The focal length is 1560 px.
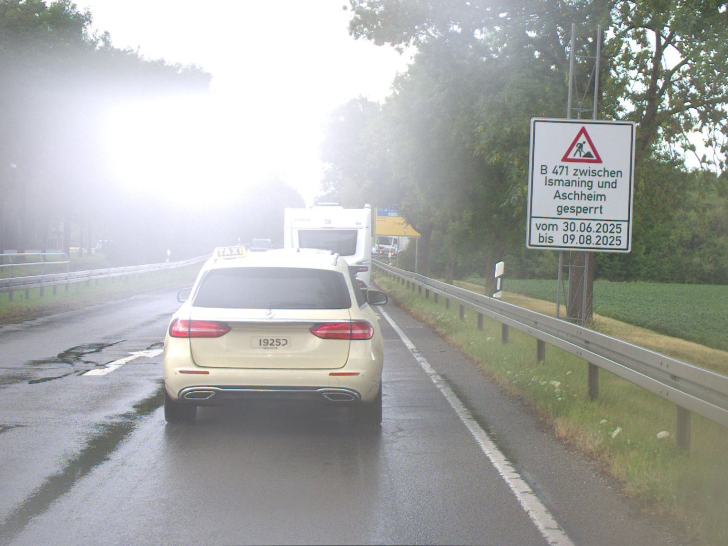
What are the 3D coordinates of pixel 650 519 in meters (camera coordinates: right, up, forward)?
(1.60, -1.37, 8.71)

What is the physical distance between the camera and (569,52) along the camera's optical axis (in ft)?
124

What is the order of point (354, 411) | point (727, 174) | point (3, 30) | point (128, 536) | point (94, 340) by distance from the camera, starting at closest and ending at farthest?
1. point (128, 536)
2. point (354, 411)
3. point (94, 340)
4. point (727, 174)
5. point (3, 30)

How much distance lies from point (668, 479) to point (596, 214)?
67.7 feet

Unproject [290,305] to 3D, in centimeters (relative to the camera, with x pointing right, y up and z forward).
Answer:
(-57, -26, 1216)

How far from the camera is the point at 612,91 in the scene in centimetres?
3696

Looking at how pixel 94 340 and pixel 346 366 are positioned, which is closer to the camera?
pixel 346 366

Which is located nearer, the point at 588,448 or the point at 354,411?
the point at 588,448

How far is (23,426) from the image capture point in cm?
1296

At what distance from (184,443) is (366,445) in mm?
1405

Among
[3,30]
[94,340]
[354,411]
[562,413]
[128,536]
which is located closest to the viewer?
[128,536]

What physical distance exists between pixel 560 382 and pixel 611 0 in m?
21.9

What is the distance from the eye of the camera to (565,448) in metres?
11.9

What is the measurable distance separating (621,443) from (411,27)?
2502cm

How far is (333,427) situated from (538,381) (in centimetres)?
450

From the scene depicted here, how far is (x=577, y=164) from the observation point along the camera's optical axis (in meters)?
29.9

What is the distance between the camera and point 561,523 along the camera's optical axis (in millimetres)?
8687

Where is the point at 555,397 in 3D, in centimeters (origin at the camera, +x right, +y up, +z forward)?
(182, -118, 1486)

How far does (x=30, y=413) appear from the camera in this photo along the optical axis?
14.0 meters

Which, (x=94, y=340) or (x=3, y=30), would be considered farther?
(x=3, y=30)

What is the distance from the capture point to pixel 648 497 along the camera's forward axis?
352 inches

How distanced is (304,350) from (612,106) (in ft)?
85.4

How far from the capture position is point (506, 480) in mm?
10260
